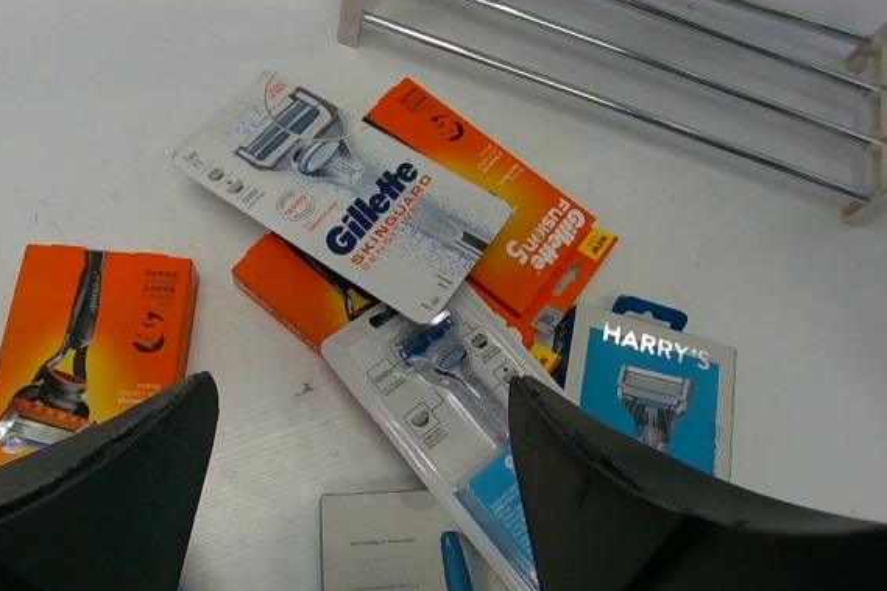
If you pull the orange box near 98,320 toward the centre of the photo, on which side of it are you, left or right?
right
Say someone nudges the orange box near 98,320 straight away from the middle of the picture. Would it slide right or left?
left
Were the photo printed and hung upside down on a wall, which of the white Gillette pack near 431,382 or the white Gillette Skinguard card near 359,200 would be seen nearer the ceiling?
the white Gillette pack
